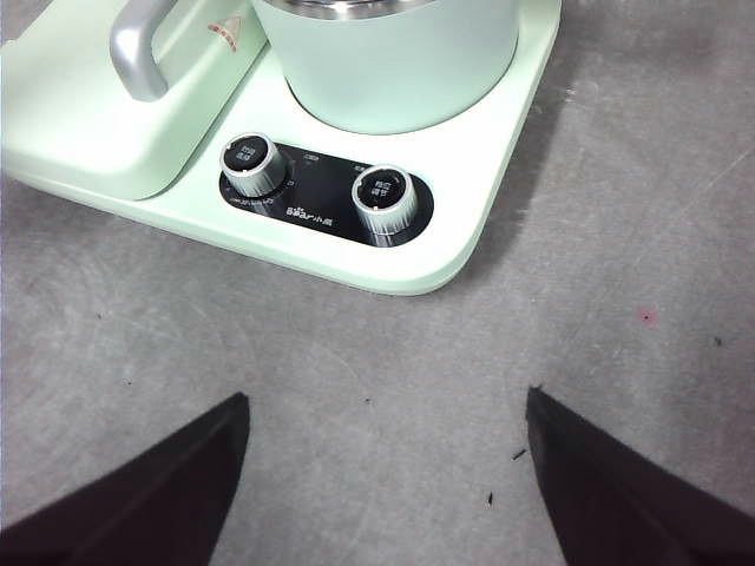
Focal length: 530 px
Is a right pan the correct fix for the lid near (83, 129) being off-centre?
no

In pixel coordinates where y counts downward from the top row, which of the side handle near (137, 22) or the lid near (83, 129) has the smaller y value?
the side handle

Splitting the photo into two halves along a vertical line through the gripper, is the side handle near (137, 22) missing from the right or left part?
right

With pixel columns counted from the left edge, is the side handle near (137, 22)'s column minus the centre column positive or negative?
negative

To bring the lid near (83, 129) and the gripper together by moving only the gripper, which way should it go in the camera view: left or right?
left

